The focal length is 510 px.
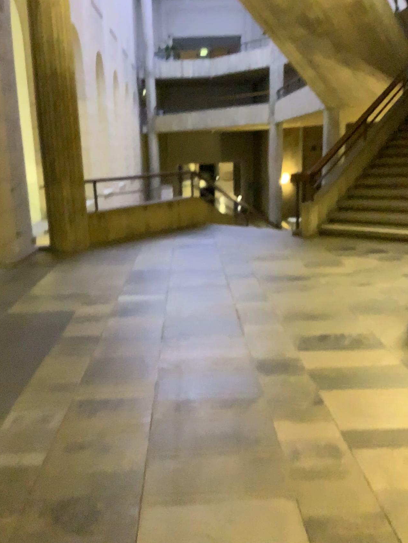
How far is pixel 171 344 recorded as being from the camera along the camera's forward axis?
12.0 ft

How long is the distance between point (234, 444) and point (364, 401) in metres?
0.81

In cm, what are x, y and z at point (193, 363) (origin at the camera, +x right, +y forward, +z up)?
(-7, 332, -59)

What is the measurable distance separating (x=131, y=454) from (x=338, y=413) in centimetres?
107

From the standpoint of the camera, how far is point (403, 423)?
254cm

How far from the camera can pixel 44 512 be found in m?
1.98

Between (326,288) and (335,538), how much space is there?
329cm

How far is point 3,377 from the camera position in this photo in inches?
125

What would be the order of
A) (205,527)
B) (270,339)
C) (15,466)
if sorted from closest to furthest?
(205,527) → (15,466) → (270,339)

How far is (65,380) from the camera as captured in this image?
10.2ft

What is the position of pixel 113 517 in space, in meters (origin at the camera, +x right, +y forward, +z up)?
(-0.34, 1.95, -0.92)

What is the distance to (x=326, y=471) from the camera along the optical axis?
2183 millimetres

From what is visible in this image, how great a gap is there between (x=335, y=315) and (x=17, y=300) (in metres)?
2.85

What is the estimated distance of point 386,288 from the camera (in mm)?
4875

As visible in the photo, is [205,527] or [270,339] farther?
[270,339]

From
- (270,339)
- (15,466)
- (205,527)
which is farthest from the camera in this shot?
(270,339)

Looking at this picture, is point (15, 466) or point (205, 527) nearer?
point (205, 527)

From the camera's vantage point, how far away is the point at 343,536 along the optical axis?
1.83 m

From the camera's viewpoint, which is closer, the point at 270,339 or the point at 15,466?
the point at 15,466

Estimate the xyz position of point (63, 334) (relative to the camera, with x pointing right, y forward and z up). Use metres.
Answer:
(-1.06, 3.89, -0.48)

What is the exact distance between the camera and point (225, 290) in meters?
4.90

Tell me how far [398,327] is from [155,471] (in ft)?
7.82

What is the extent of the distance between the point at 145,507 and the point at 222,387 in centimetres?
106
